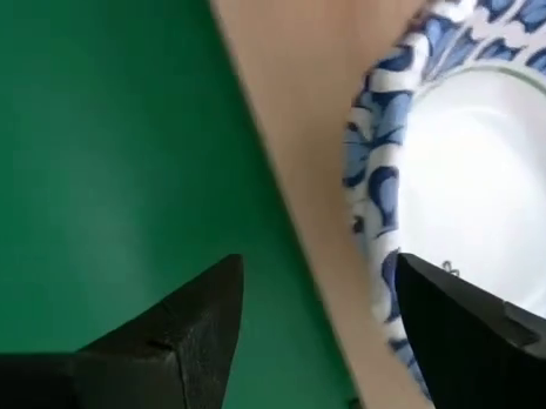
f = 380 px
How far to the left or right of where the gripper is pointing is the patterned bowl @ [536, 74]?
Answer: For the patterned bowl @ [536, 74]: 11.0 cm to the right.
How far in the gripper's pointing direction does the patterned bowl @ [536, 74] lie beyond the fingertips?
Answer: Around 10.5 cm forward.
